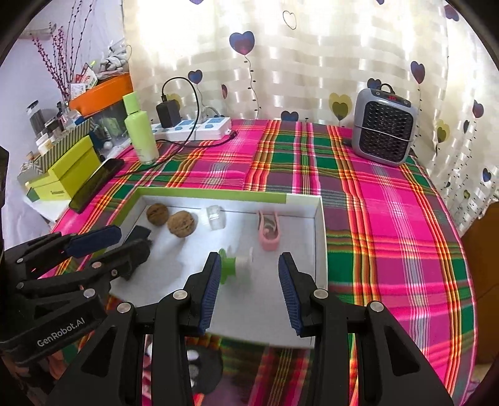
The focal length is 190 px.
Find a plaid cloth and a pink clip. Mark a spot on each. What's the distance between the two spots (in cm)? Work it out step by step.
Plaid cloth: pixel (395, 250), depth ≈ 17.0 cm
Pink clip: pixel (269, 230), depth ≈ 19.0 cm
Gap in the image plane ≈ 15.3 cm
Depth gap = 19.0 - 17.0 = 2.0 cm
Distance = sqrt(gap in the image plane^2 + depth gap^2) = sqrt(15.3^2 + 2.0^2) = 15.4 cm
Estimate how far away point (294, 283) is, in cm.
8.5
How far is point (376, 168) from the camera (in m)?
0.28
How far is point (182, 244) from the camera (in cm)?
20.6
